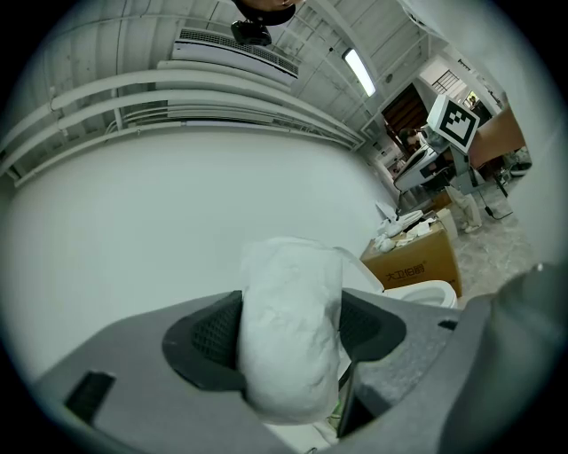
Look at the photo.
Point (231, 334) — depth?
7 centimeters
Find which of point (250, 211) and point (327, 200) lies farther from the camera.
point (327, 200)
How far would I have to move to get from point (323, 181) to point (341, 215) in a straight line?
47 centimeters
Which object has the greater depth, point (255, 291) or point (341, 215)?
point (341, 215)
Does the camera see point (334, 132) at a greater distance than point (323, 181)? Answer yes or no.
yes
